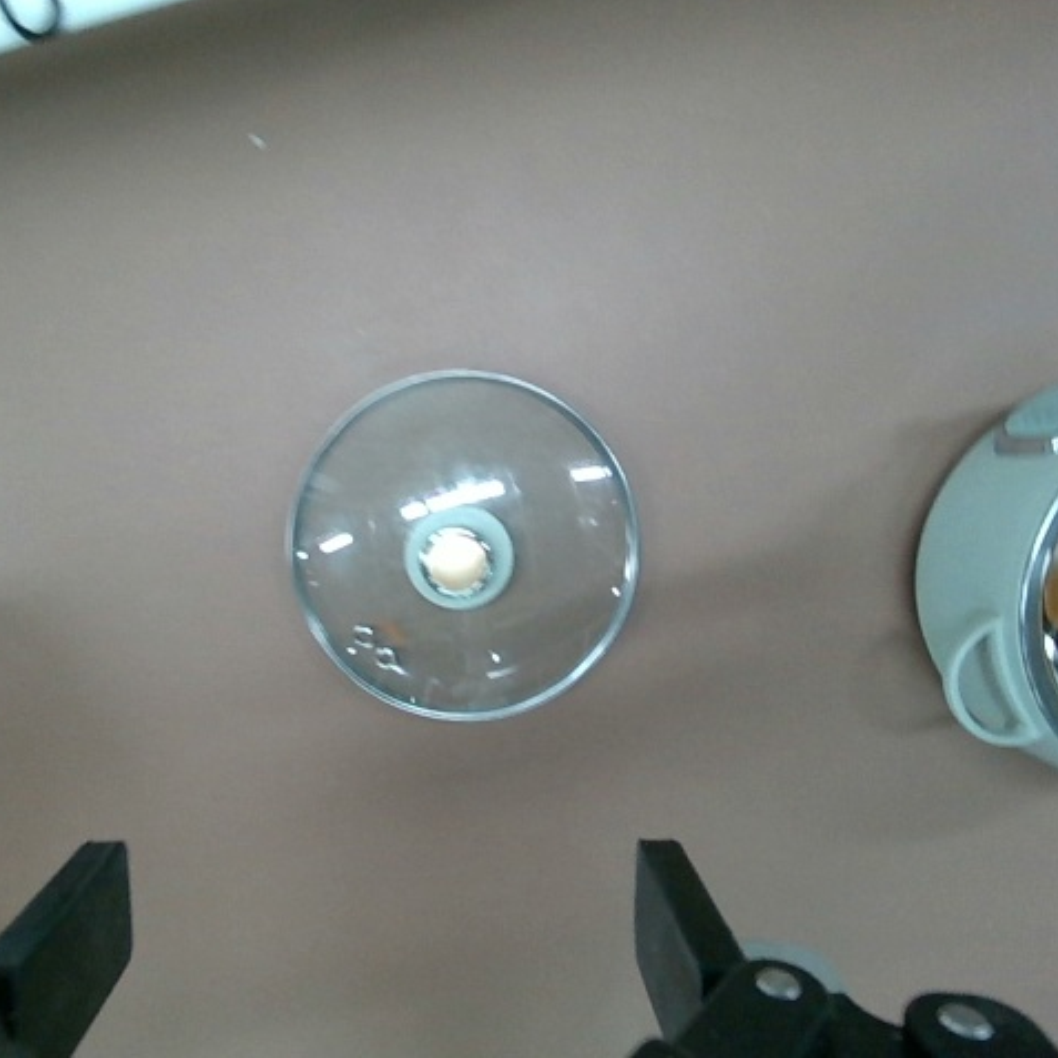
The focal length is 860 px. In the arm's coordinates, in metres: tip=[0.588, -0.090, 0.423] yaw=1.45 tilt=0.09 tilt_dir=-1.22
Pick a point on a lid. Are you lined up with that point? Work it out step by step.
Lid: at (464, 544)
Spot straight below the gripper: (471, 551)
Gap right in the picture ≈ -0.004 m
Gap up in the picture ≈ 0.003 m
Picture right, in the arm's axes = (cos(yaw), sin(yaw)) = (cos(1.45), sin(1.45)) = (0.121, 0.993)
Picture up, in the arm's axes = (-sin(yaw), cos(yaw)) = (-0.993, 0.121)
Move = gap right * picture right + gap up * picture up = -0.004 * (0.121, 0.993) + 0.003 * (-0.993, 0.121) = (-0.003, -0.004) m
Goal = tip + move = (0.588, -0.090) + (-0.003, -0.004) = (0.585, -0.094) m
Distance to move = sqrt((-0.003)^2 + (-0.004)^2) = 0.005 m
Lined up (within 0.02 m)? 0.005 < 0.02, so yes
